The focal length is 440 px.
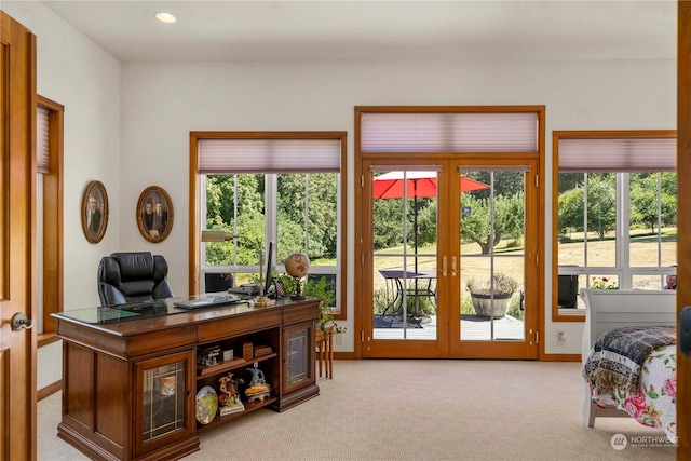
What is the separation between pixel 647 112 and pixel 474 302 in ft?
8.38

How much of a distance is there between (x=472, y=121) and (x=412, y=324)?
2144mm

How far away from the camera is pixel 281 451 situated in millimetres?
2564

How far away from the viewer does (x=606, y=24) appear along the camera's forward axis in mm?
3633

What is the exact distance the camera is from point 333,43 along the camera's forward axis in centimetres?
401

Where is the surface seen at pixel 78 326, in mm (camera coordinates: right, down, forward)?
(-1523, 548, 2502)

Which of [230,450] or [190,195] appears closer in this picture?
[230,450]

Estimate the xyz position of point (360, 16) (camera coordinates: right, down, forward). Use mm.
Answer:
(117, -1710, 3512)

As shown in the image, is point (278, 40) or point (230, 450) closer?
point (230, 450)

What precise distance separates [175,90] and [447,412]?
12.8 ft

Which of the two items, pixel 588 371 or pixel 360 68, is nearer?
pixel 588 371

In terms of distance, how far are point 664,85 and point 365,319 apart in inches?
149

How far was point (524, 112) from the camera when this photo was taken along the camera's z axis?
174 inches

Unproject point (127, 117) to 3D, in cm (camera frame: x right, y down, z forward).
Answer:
(-221, -115, 446)

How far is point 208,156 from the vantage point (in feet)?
14.8

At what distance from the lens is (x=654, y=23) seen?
3605mm

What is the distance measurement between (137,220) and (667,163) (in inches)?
210

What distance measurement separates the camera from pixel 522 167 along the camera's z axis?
4406mm

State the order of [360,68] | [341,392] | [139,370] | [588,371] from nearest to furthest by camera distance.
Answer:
1. [139,370]
2. [588,371]
3. [341,392]
4. [360,68]

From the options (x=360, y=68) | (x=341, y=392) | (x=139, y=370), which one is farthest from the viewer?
(x=360, y=68)

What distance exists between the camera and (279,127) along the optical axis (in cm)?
444

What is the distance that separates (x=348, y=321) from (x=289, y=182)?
1547mm

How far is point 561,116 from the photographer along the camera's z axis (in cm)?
440
